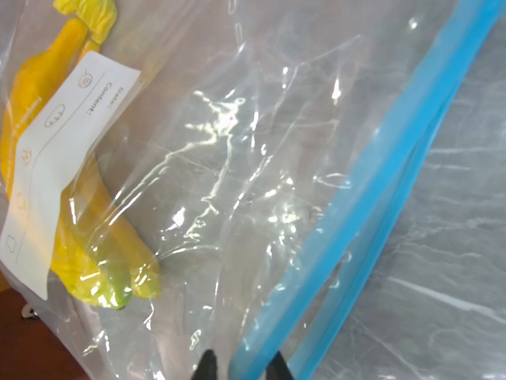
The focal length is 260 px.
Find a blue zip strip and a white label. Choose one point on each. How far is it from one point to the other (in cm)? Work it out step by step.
Blue zip strip: pixel (475, 10), depth ≈ 8.8 cm
White label: pixel (80, 112), depth ≈ 14.5 cm
Gap in the image plane ≈ 16.9 cm
Depth gap = 14.5 - 8.8 = 5.7 cm
Distance = √(gap in the image plane² + depth gap²) = √(16.9² + 5.7²) = 17.8 cm
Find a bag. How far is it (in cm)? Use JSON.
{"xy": [254, 184], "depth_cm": 13.2}
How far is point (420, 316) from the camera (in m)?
0.10
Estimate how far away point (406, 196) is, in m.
0.10
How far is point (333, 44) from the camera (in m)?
0.11
